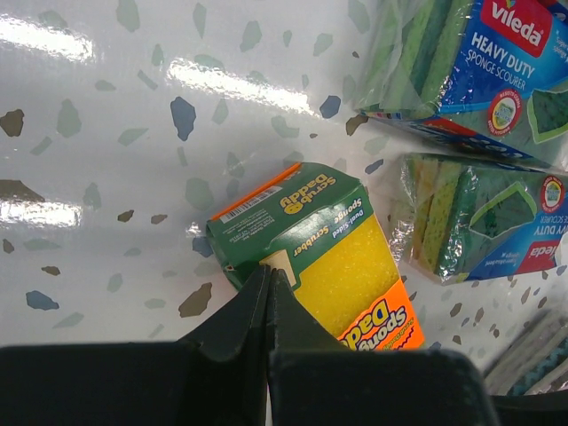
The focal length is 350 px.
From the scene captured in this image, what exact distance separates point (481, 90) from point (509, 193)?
6.7cm

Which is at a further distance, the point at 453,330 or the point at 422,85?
the point at 453,330

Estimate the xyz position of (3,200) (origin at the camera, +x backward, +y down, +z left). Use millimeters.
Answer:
(-158, -7, 132)

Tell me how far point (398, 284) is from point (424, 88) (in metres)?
0.10

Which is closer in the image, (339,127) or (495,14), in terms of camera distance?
(495,14)

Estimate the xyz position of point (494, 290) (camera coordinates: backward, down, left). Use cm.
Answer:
(-34.1, 7.4, -20.4)

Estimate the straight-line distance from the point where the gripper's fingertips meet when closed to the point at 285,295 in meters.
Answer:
0.04

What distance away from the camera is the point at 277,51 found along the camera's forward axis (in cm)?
19.0

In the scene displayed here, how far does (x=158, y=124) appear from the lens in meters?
0.18

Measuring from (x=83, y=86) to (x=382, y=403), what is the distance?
0.18 metres

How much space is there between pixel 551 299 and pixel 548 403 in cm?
24.7

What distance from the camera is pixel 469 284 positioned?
322mm

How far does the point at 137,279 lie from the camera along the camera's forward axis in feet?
0.63

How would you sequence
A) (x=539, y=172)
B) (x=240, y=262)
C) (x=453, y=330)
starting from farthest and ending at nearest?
1. (x=453, y=330)
2. (x=539, y=172)
3. (x=240, y=262)

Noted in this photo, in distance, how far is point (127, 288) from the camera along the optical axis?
192 millimetres

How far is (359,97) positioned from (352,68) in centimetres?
1.8

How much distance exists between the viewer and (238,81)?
18.6cm

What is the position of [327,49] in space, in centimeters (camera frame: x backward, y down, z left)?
(-20.1, -9.7, -2.2)

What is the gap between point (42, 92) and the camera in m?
0.15

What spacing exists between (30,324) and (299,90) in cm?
19.2

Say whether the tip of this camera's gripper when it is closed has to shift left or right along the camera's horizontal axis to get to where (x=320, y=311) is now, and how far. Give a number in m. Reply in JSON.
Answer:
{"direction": "right", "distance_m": 0.023}

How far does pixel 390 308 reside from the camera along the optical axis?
0.18 meters

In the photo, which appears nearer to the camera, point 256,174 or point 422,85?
point 422,85

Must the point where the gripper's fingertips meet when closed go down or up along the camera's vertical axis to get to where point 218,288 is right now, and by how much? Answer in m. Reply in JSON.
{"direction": "down", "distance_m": 0.021}

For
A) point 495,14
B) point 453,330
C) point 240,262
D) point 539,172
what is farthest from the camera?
point 453,330

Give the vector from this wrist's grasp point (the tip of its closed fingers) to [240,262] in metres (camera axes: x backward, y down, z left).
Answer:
(0.005, -0.005, 0.012)

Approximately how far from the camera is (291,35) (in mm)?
190
